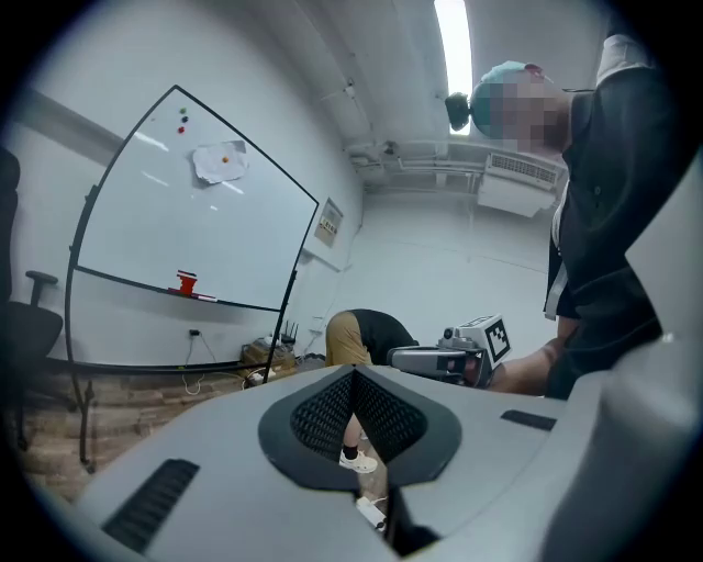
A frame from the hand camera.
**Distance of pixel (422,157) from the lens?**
6.5 feet

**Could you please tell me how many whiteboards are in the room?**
There is one whiteboard.

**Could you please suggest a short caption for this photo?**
Gripper's view of a workroom

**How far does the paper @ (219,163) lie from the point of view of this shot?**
2.0 feet

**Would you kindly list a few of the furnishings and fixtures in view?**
Whiteboard, office chair, ceiling light, air conditioner

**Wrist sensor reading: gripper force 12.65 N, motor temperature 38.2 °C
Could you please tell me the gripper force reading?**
12.65 N

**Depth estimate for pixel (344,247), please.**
8.6 feet

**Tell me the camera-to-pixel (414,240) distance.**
7.9 feet

